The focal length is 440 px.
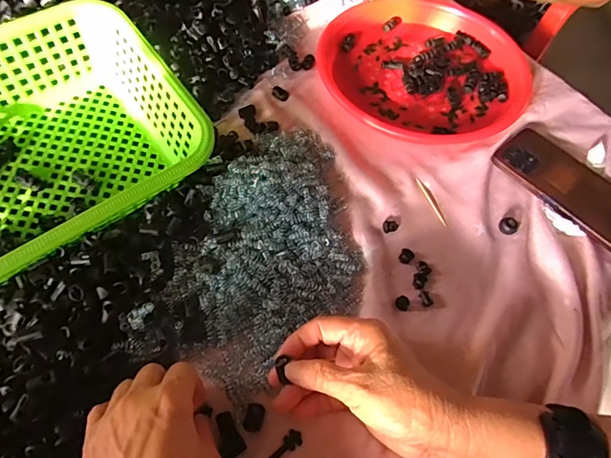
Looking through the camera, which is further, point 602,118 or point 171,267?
point 602,118

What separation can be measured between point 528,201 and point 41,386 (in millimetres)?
478

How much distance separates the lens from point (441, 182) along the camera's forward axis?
1.568 ft

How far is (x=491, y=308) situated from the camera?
0.407 metres

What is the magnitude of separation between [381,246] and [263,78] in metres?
0.262

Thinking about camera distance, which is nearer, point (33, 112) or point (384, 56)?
point (33, 112)

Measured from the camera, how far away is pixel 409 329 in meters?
0.398

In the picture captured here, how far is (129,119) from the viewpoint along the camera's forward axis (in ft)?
1.495

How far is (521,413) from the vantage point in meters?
0.302

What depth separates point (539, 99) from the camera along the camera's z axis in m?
0.537

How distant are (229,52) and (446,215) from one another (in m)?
0.320

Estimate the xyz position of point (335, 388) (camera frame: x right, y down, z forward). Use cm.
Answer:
(2.1, 11.1, 31.0)

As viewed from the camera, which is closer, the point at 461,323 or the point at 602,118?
the point at 461,323

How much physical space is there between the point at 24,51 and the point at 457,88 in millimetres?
479

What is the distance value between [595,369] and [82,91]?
1.829ft

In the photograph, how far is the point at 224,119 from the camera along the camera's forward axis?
19.83 inches

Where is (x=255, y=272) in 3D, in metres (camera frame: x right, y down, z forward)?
(-0.045, 0.038, 0.387)

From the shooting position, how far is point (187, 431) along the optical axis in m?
0.272

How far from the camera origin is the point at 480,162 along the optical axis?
0.486 meters

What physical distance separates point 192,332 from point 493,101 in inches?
17.32

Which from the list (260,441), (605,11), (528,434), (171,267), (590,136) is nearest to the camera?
(528,434)

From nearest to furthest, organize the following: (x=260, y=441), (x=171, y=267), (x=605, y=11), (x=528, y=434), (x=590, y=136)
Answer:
(x=528, y=434) → (x=260, y=441) → (x=171, y=267) → (x=590, y=136) → (x=605, y=11)

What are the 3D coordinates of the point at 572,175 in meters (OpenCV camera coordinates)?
(0.289, -0.059, 0.483)
